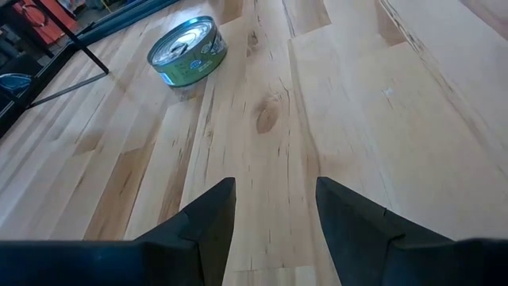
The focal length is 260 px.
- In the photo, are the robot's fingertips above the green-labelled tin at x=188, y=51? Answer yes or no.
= no
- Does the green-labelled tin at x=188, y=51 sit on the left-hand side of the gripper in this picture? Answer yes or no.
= yes
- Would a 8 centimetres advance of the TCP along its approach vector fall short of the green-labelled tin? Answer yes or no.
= yes
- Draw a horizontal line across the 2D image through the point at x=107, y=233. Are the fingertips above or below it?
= above
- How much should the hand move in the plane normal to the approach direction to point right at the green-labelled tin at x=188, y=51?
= left: 7.7 centimetres, up: 5.6 centimetres
